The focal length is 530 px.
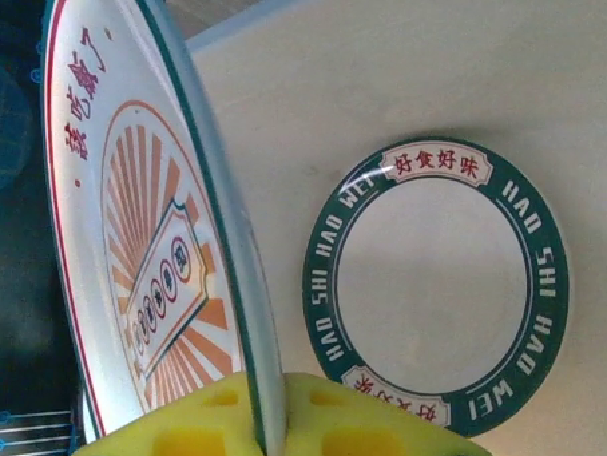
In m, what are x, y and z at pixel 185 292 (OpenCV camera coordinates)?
(-0.032, 0.017, 0.140)

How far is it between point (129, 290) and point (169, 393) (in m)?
0.036

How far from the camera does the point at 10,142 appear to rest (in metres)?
0.628

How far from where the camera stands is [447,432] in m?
0.072

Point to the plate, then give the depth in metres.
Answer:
[141,234], 0.154 metres

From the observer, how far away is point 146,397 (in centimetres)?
17.6

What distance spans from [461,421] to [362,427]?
24.5 centimetres

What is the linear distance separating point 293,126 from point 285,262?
0.108 metres

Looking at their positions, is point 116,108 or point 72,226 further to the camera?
point 72,226

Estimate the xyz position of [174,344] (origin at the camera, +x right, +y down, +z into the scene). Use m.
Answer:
(-0.038, 0.034, 0.152)

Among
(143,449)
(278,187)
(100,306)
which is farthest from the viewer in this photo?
(278,187)

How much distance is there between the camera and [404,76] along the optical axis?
258 millimetres

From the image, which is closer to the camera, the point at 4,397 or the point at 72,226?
the point at 72,226

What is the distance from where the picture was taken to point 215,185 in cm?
6.8

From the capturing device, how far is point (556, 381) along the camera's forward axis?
29.0cm

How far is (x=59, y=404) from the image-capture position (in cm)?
70.7

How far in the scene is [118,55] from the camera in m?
0.130

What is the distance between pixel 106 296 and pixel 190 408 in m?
0.128
